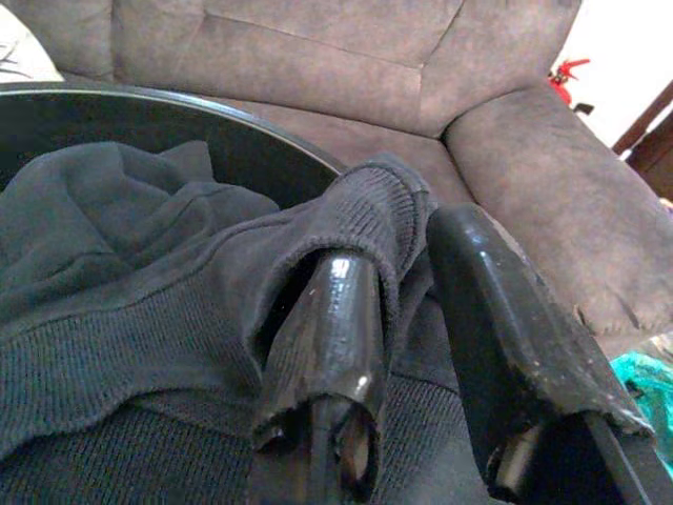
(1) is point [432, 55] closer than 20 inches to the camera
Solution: no
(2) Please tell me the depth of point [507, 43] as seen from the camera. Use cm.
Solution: 86.8 centimetres
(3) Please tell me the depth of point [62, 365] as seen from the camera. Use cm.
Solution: 10.5 centimetres
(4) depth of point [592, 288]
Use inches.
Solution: 23.9 inches
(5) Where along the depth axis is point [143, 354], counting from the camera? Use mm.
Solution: 113 millimetres
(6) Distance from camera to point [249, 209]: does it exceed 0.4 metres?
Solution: no
